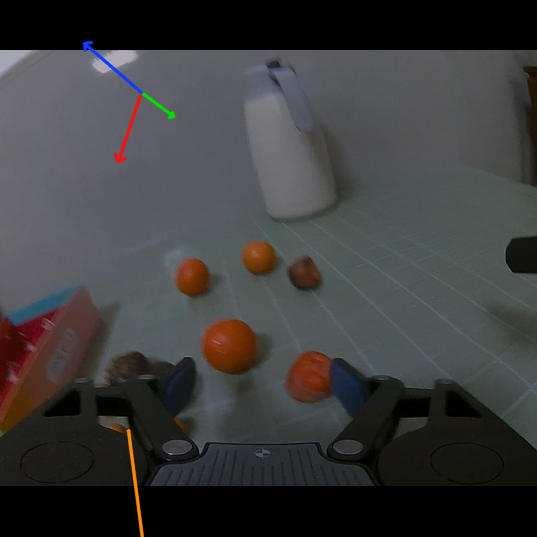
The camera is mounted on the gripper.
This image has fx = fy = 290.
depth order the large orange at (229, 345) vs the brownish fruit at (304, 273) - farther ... The brownish fruit
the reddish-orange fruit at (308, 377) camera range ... 15.6 cm
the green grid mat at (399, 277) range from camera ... 25.4 cm
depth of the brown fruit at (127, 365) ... 20.2 cm
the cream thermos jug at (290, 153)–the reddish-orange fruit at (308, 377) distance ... 34.5 cm
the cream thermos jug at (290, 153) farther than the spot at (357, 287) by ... 15.1 cm
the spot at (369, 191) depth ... 52.6 cm
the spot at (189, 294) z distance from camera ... 31.3 cm
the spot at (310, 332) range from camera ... 22.1 cm
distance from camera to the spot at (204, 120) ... 48.3 cm
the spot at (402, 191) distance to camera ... 48.4 cm
